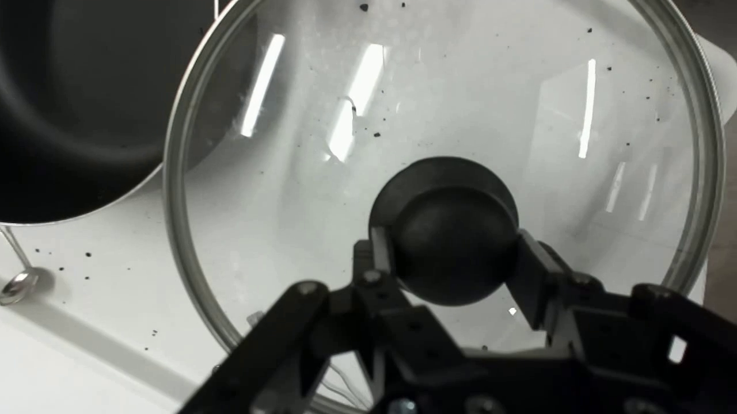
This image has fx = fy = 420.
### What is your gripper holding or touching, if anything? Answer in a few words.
The black knob of a glass lid

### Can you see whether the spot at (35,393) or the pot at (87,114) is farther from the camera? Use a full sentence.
Depth comparison of the spot at (35,393) and the pot at (87,114): the farther is the spot at (35,393).

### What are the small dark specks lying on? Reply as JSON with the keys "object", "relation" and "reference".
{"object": "small dark specks", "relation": "on", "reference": "white surface"}

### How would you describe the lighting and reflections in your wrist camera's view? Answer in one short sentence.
The scene is brightly lit, with white glare streaks reflecting off the glass.

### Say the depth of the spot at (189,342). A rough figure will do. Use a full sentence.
The picture puts the spot at (189,342) at a depth of 38 cm.

